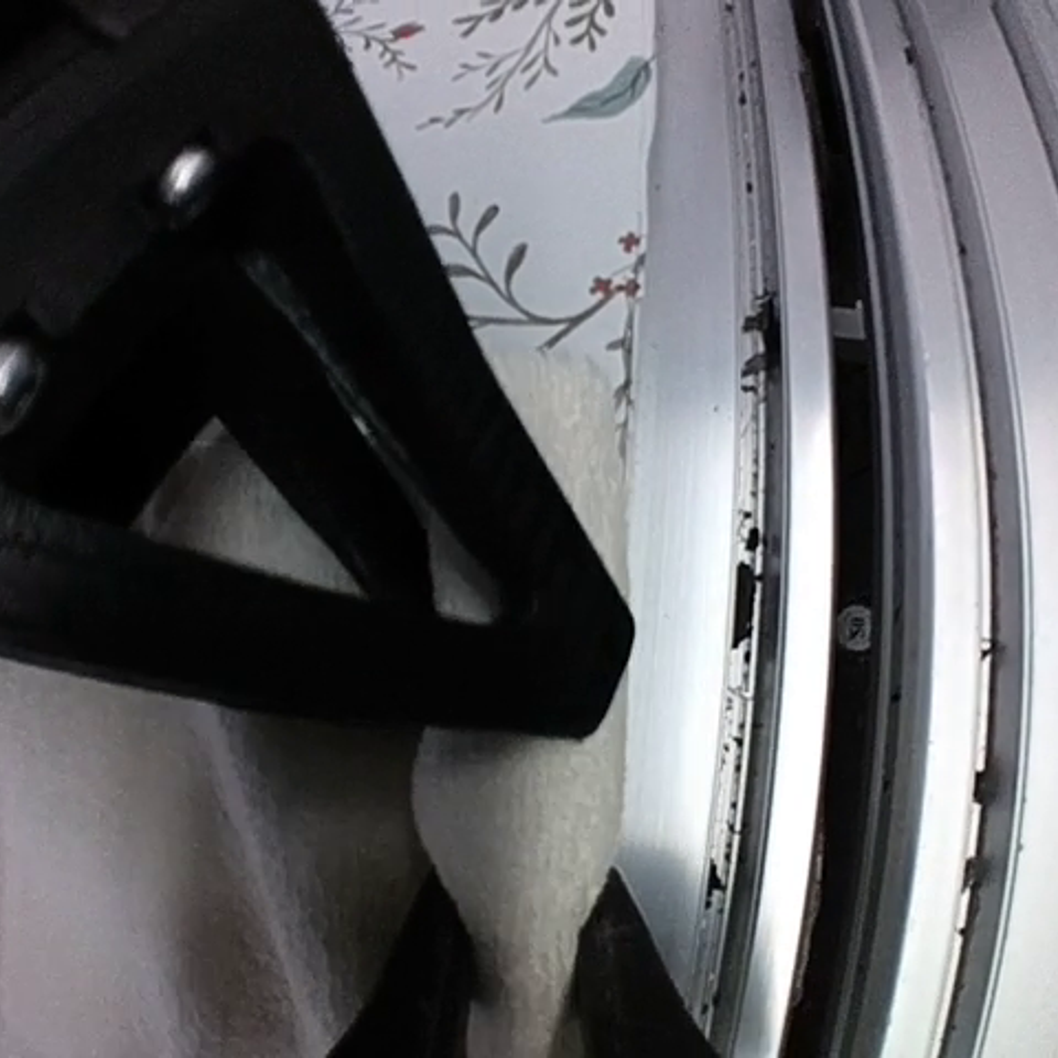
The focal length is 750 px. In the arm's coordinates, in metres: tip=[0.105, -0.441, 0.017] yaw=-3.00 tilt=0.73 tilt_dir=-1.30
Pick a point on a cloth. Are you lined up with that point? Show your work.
Cloth: at (76, 865)
Where the gripper would land if it went straight down: (533, 881)
Error right in the picture ≈ -0.079 m
Error up in the picture ≈ -0.005 m (measured in the arm's xy plane; from this camera angle, the point appears above the landing spot)
Picture right, in the arm's axes = (cos(yaw), sin(yaw)) = (cos(-3.00), sin(-3.00)) = (-0.990, -0.141)
Picture up, in the arm's axes = (-sin(yaw), cos(yaw)) = (0.141, -0.990)
Move = error right × picture right + error up × picture up = -0.079 × (-0.990, -0.141) + (-0.005) × (0.141, -0.990) = (0.078, 0.016) m
New position = tip + move = (0.105, -0.441) + (0.078, 0.016) = (0.183, -0.425) m
Length of the move = √(0.078² + 0.016²) = 0.080 m
Lined up (within 0.02 m)? 0.080 ≥ 0.02, so no
